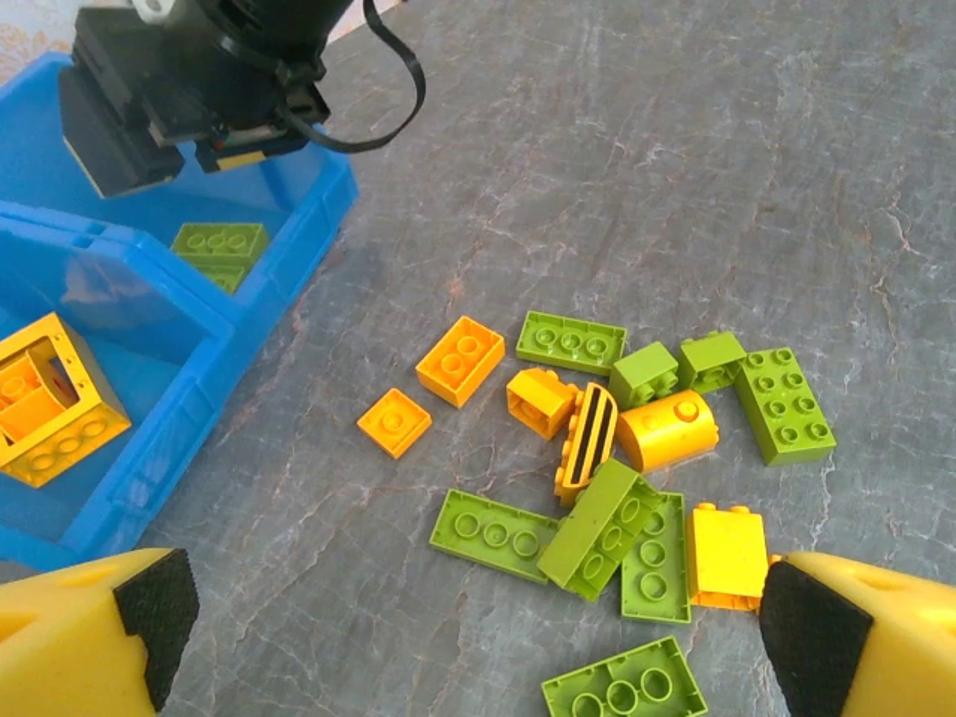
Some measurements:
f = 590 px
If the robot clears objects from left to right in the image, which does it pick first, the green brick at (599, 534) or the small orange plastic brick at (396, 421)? the small orange plastic brick
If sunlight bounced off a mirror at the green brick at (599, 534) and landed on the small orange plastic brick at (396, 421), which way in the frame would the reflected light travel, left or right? left
